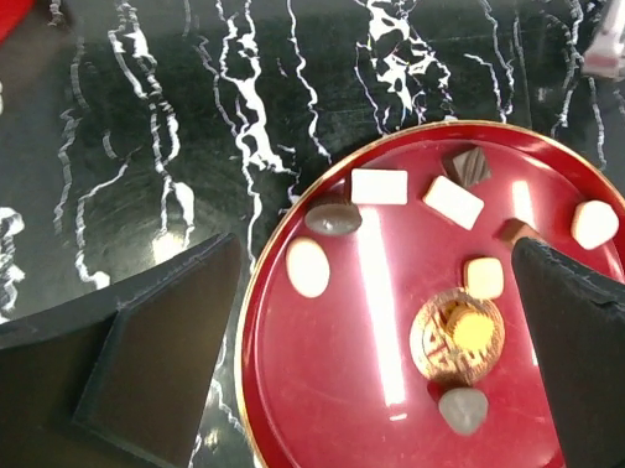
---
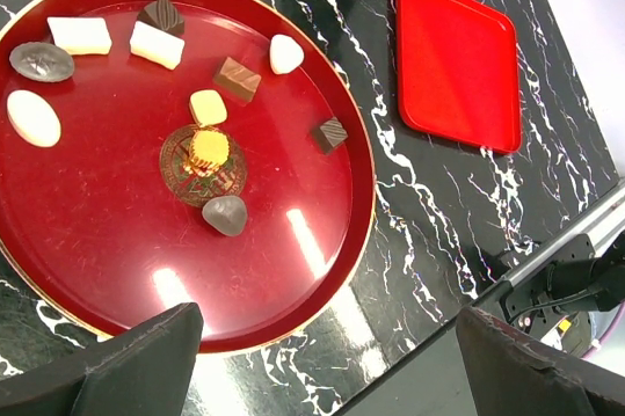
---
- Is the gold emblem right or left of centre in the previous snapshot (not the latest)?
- right
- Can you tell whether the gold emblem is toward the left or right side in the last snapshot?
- left
